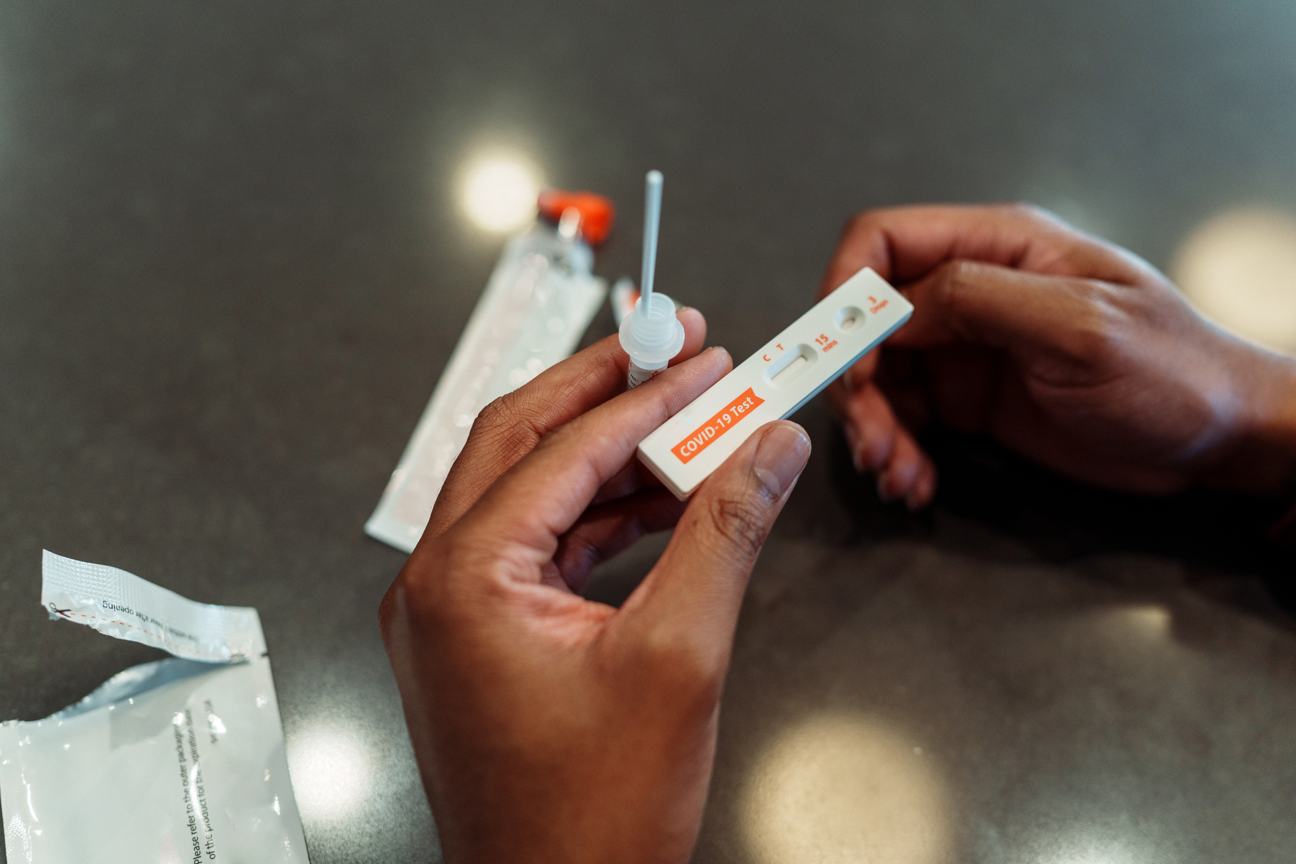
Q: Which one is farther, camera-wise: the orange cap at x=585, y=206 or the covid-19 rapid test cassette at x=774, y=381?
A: the orange cap
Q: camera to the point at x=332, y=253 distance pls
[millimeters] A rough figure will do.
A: 273 mm
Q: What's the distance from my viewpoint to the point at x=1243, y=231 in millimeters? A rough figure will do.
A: 286 mm
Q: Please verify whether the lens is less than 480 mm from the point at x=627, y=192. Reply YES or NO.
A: YES
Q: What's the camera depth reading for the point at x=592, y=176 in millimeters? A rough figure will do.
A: 290 mm
